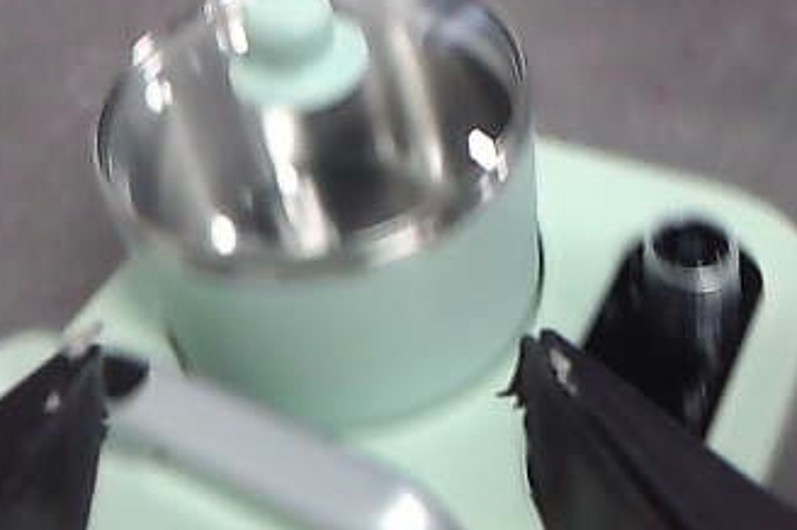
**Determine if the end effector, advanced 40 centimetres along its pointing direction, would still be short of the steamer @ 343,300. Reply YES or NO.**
NO

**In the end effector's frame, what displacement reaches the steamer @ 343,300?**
right: 0.9 centimetres, then down: 10.7 centimetres, then forward: 19.7 centimetres

